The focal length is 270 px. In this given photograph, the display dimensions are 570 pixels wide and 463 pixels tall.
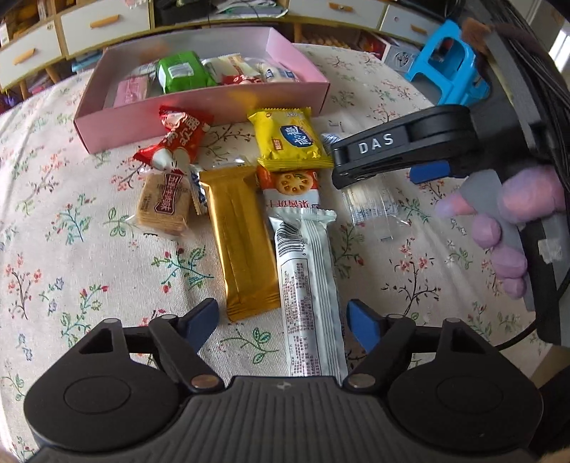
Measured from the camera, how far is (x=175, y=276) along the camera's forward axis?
0.160 metres

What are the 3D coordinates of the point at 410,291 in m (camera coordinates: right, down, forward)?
(0.098, 0.038, 0.183)

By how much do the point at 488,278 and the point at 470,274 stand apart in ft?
0.092

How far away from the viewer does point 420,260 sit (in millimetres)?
198

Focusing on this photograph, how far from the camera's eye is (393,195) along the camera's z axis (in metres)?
0.227

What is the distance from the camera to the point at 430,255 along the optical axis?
20.1 centimetres

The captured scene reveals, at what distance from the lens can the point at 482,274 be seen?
0.659ft

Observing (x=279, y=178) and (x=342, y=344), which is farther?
(x=279, y=178)

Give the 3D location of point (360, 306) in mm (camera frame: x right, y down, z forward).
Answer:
(40, 33, 129)

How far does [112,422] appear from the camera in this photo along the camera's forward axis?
0.038 m

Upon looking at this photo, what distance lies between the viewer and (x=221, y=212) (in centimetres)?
16.8

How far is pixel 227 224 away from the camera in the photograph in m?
0.166

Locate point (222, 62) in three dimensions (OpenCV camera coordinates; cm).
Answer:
(-7.5, -22.4, 27.1)

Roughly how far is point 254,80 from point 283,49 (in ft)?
0.425

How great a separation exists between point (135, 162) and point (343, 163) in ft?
0.572

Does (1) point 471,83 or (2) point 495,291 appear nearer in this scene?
(2) point 495,291

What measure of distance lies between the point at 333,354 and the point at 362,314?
29 mm

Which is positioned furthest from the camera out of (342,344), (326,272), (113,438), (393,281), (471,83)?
(471,83)

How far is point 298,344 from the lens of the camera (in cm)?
13.1

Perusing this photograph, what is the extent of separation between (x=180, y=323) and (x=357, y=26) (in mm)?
1360

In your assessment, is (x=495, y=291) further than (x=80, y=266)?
Yes

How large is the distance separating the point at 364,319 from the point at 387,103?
1.053ft

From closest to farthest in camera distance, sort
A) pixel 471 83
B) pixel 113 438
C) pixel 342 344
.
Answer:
pixel 113 438 < pixel 342 344 < pixel 471 83
